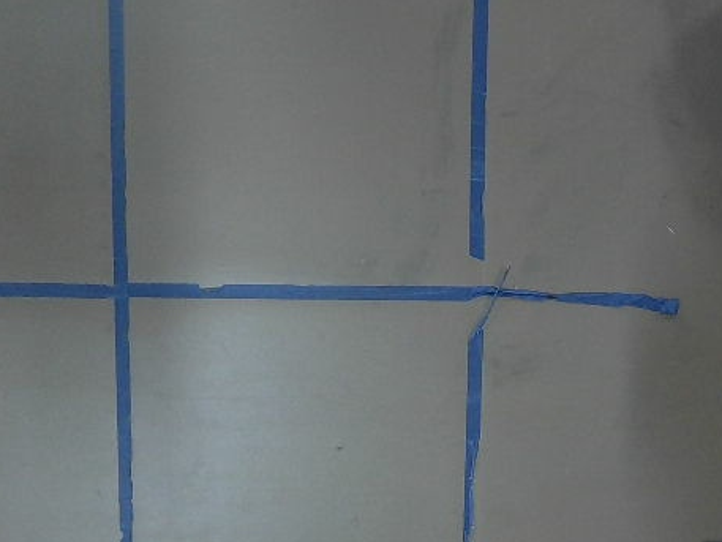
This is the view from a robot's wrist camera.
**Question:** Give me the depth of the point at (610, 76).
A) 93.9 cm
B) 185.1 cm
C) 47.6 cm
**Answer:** C) 47.6 cm

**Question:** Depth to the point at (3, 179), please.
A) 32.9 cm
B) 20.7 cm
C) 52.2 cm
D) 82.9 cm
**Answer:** C) 52.2 cm

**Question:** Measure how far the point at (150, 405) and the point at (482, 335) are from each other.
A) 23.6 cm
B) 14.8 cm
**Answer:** A) 23.6 cm

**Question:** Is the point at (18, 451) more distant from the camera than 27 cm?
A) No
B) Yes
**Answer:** B) Yes

